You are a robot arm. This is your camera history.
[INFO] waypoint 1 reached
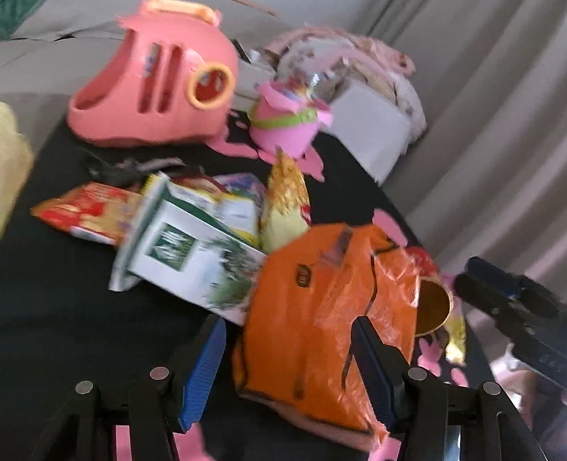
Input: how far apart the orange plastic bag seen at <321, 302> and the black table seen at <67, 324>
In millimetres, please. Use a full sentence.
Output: distance from the orange plastic bag seen at <321, 302> to the black table seen at <67, 324> is roughly 161 mm
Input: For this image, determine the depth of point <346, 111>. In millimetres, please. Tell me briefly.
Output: The distance from the camera to point <346, 111> is 627 mm.
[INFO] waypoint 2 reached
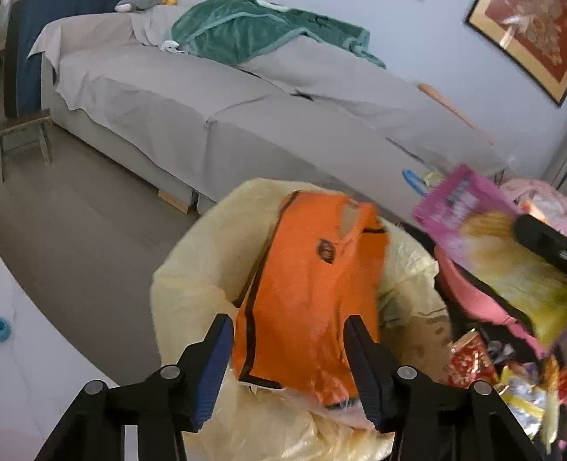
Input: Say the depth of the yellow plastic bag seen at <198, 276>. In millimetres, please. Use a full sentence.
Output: The yellow plastic bag seen at <198, 276> appears at a camera distance of 156 mm.
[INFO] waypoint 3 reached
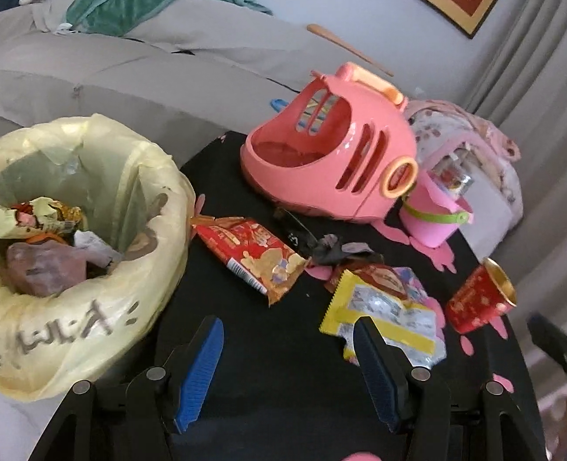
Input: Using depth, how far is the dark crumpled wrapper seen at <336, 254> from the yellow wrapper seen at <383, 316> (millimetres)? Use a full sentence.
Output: Taking depth into account, the dark crumpled wrapper seen at <336, 254> and the yellow wrapper seen at <383, 316> are 75 mm apart.
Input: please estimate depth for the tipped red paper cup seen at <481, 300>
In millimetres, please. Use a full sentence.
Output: The tipped red paper cup seen at <481, 300> sits 240 mm from the camera.
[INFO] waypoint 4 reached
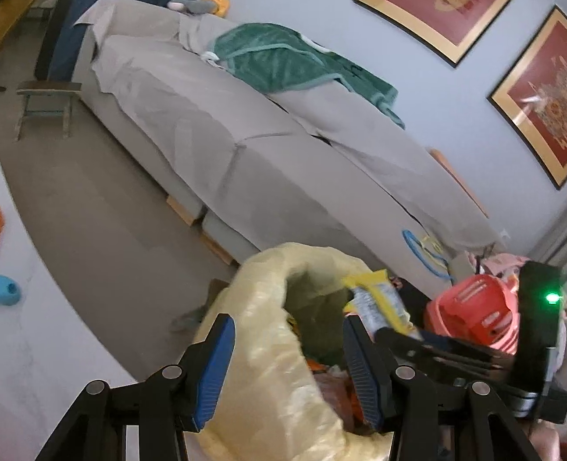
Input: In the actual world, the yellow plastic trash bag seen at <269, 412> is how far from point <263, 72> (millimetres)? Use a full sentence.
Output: The distance from the yellow plastic trash bag seen at <269, 412> to point <263, 72> is 1398 mm.
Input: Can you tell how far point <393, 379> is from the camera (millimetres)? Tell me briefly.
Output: The camera sees point <393, 379> at a depth of 72 mm.
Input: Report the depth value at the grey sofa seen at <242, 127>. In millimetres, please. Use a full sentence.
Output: The camera sees the grey sofa seen at <242, 127> at a depth of 795 mm.
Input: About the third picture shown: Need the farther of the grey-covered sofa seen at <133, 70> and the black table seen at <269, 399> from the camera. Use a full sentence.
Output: Of the pair the grey-covered sofa seen at <133, 70> and the black table seen at <269, 399>, the one farther out is the grey-covered sofa.
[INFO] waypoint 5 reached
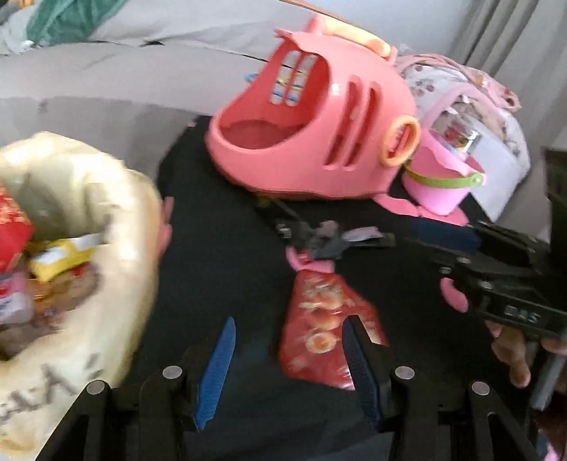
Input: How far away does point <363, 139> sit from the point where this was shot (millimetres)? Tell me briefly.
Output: The camera sees point <363, 139> at a depth of 220 mm.
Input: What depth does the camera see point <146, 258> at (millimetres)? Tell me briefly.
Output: Point <146, 258> lies at roughly 156 mm from the camera.
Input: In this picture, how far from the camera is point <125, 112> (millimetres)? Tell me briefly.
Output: The distance between the lens and point <125, 112> is 490 mm.
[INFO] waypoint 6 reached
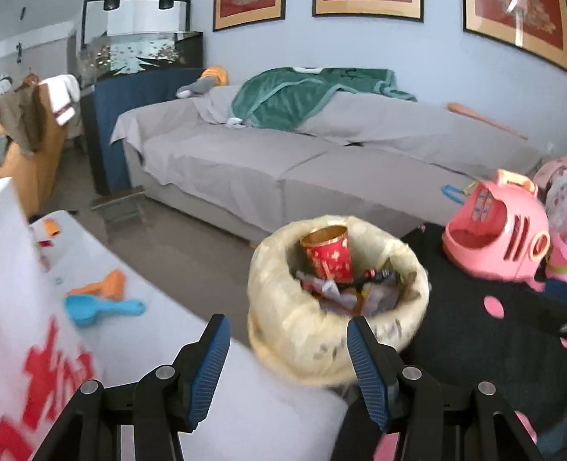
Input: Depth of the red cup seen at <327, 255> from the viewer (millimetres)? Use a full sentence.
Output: From where the picture was taken, the red cup seen at <327, 255> is about 377 mm away.
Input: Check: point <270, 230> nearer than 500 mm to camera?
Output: No
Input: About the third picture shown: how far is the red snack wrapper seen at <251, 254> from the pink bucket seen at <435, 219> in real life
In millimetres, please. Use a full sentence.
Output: The pink bucket seen at <435, 219> and the red snack wrapper seen at <251, 254> sit about 281 mm from each other.
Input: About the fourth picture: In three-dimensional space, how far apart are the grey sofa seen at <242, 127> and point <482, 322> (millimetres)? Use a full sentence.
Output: A string stretched from the grey sofa seen at <242, 127> to point <482, 322> would measure 828 mm.
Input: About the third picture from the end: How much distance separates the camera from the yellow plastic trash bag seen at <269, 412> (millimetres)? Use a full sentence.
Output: The depth of the yellow plastic trash bag seen at <269, 412> is 134 mm.
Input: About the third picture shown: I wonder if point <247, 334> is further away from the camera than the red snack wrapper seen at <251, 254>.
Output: No
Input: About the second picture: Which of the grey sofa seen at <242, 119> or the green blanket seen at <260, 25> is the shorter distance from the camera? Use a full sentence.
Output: Of the grey sofa seen at <242, 119> and the green blanket seen at <260, 25>, the lower depth value goes to the grey sofa.
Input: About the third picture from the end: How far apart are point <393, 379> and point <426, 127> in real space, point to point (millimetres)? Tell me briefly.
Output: The distance from point <393, 379> to point <426, 127> is 1471 mm.
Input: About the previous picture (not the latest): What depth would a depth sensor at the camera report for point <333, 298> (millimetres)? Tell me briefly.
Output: The camera sees point <333, 298> at a depth of 171 mm.
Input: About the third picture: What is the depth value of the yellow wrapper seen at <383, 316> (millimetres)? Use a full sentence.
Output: From the lens, the yellow wrapper seen at <383, 316> is about 204 mm away.
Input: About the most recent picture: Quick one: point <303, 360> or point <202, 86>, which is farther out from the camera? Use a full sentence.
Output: Comparing point <303, 360> and point <202, 86>, the more distant object is point <202, 86>.
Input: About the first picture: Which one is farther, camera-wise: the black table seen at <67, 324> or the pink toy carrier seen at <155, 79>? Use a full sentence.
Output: Ranking the black table seen at <67, 324> and the pink toy carrier seen at <155, 79> by depth, the farther comes out as the pink toy carrier.
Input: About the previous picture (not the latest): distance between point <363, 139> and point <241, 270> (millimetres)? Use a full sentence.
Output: The direct distance between point <363, 139> and point <241, 270> works out to 150 mm.
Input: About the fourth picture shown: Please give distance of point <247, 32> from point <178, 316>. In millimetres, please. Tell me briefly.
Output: Between point <247, 32> and point <178, 316>, the distance is 1399 mm.
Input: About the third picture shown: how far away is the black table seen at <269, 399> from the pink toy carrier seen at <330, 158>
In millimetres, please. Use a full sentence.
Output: The 3D distance between the pink toy carrier seen at <330, 158> and the black table seen at <269, 399> comes to 210 mm.
